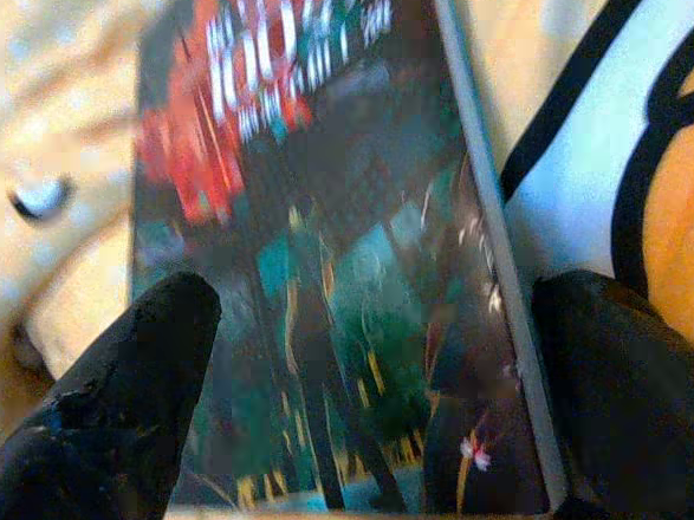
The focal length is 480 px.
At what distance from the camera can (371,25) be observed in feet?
0.393

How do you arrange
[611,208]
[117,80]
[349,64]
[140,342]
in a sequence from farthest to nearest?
[117,80] → [349,64] → [611,208] → [140,342]

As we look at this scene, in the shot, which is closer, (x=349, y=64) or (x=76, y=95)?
(x=349, y=64)

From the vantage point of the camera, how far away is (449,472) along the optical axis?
92 millimetres

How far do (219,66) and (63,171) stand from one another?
0.114m

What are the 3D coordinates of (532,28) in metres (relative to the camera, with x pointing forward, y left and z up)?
(0.113, -0.044, 0.055)

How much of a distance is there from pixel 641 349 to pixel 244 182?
0.371 ft

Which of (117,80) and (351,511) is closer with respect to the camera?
(351,511)

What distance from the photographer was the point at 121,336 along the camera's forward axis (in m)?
0.072

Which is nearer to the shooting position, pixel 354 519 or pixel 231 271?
pixel 354 519

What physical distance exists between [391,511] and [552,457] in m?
0.038

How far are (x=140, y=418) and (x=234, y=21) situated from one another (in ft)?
0.455

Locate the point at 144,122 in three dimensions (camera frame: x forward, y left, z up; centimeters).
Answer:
(19.1, 8.1, 5.5)

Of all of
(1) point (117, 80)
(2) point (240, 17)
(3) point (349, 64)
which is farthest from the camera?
(1) point (117, 80)

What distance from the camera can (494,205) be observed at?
0.302ft

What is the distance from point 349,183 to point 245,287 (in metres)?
0.046

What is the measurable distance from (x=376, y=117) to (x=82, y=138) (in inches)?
7.05

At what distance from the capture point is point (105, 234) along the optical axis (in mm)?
225

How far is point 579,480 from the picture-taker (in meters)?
0.082

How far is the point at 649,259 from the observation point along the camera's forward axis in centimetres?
9.4

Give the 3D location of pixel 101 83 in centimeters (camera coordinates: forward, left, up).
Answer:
(23.5, 12.2, 8.7)

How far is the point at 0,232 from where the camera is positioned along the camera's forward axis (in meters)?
0.247

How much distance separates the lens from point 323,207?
0.123 meters
